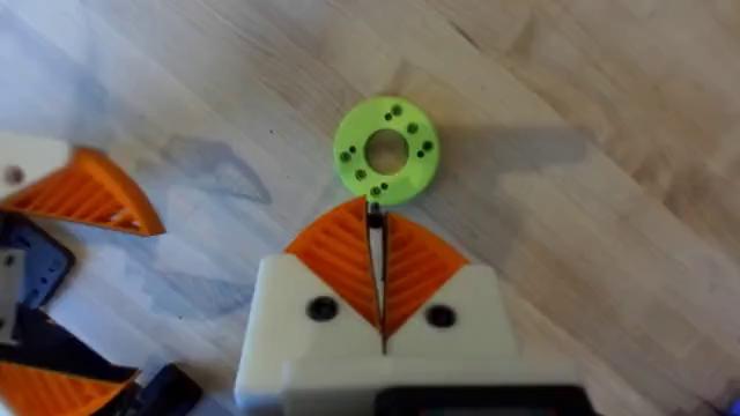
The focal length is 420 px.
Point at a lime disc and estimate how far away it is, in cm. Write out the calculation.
Position in the image: (387, 150)
Edge pixels: (386, 97), (386, 203)
Span in pixels = 203 - 97 = 106 px
True span ~ 8.8 cm
Distance from the camera = focal length * true span / span in pixels = 420 * 8.8 / 106 = 34.9 cm
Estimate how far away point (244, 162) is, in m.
0.380
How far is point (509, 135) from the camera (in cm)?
36.2
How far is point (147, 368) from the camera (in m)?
0.418
